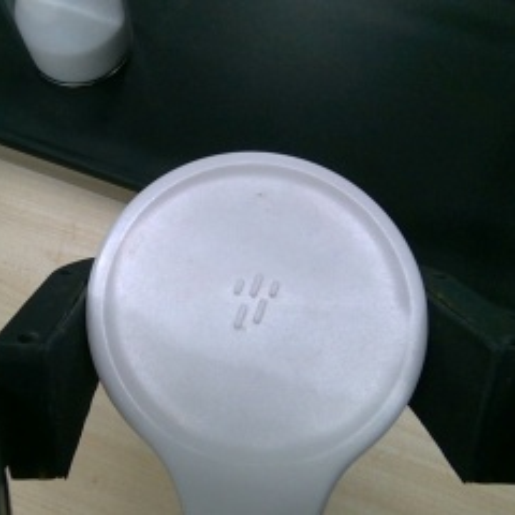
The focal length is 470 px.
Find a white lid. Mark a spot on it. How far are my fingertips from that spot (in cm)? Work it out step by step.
Where the fingertips would meet: at (237, 293), depth ≈ 11.2 cm
White lid: at (256, 301), depth ≈ 7.6 cm
Ahead = object depth - fingertip depth = 7.6 - 11.2 = -3.6 cm
Right of the fingertips ≈ 0.0 cm
Down from the fingertips ≈ -0.1 cm
Total distance = √(ahead² + right² + down²) = √((-3.6)² + 0.0² + (-0.1)²) = 3.6 cm
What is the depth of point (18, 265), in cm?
22.6
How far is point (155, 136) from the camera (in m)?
0.236
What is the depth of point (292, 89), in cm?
24.3
